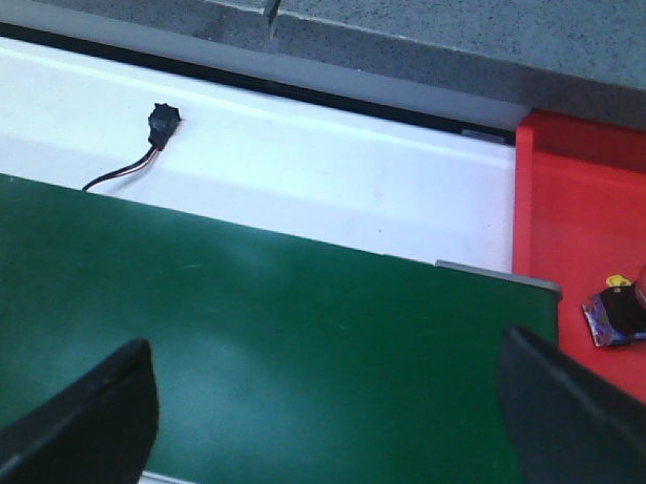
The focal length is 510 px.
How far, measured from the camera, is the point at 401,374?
28.5 centimetres

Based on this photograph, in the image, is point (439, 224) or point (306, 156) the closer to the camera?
point (439, 224)

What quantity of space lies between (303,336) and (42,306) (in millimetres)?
147

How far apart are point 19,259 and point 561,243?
1.246 feet

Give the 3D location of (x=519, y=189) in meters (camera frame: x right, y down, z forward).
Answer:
(0.151, -0.040, 0.395)

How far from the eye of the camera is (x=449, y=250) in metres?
0.400

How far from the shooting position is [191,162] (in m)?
0.428

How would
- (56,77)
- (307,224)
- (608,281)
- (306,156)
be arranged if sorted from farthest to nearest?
(56,77)
(306,156)
(307,224)
(608,281)

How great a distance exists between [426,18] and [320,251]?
0.683ft

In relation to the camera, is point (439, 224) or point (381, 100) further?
point (381, 100)

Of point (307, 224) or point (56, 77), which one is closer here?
point (307, 224)

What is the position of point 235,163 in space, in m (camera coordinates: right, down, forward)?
(-0.073, -0.066, 0.430)

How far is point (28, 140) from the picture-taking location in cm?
42.9

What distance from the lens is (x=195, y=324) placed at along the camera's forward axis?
29.3 cm

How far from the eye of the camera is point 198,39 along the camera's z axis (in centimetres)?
43.8

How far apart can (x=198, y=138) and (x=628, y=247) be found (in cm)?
36.3

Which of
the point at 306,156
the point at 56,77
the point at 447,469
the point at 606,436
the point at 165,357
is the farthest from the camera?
the point at 56,77

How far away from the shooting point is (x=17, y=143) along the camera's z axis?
42.7cm

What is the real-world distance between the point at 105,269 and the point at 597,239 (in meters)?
0.363

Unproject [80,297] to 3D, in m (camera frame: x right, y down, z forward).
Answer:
(-0.138, 0.032, 0.297)

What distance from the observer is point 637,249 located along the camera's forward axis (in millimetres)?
410

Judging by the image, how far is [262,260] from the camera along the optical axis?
0.313 metres

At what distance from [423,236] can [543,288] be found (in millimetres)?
112
